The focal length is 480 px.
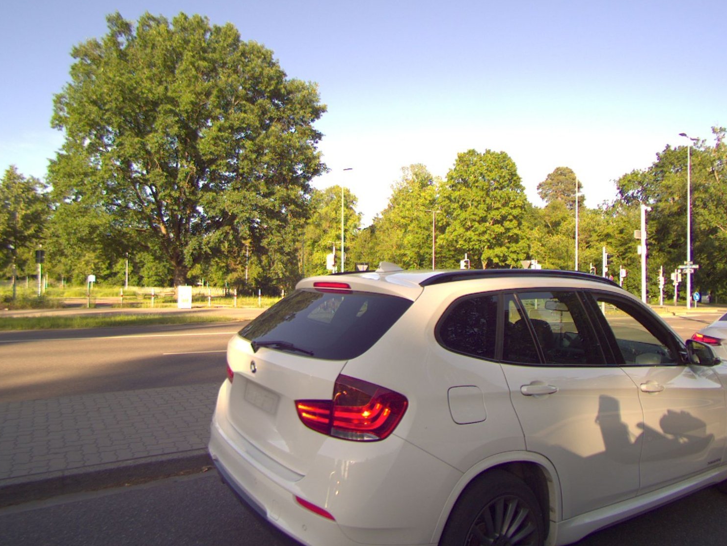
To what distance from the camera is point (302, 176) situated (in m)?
34.8

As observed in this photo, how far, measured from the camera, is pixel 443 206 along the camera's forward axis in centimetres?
7544

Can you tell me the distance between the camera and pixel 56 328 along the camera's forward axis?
1287 cm

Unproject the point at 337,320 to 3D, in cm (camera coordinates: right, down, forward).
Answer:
(-12, 21, 221)

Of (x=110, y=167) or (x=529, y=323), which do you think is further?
(x=110, y=167)

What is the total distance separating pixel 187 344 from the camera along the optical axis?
9992mm

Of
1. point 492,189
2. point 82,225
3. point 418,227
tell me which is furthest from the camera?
point 418,227

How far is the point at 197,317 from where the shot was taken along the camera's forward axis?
58.2ft

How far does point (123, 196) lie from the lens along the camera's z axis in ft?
105

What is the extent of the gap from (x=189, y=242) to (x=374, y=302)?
34.7 m

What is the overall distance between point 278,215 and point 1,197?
59.5ft

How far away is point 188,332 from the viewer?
12.2m

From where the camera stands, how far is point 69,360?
7.68 meters

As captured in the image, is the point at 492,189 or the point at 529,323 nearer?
the point at 529,323

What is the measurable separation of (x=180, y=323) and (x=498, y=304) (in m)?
14.7

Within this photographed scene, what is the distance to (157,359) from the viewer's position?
26.5 ft

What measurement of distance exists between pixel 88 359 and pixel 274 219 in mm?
24501

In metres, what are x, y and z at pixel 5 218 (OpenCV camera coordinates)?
(-17.13, -2.51, 21.99)

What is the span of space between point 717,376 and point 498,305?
2044 mm

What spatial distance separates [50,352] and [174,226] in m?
27.9

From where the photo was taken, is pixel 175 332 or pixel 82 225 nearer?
pixel 175 332

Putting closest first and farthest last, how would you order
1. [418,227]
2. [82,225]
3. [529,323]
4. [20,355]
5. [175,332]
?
1. [529,323]
2. [20,355]
3. [175,332]
4. [82,225]
5. [418,227]

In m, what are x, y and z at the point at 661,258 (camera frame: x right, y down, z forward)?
(38.11, -1.78, 64.93)
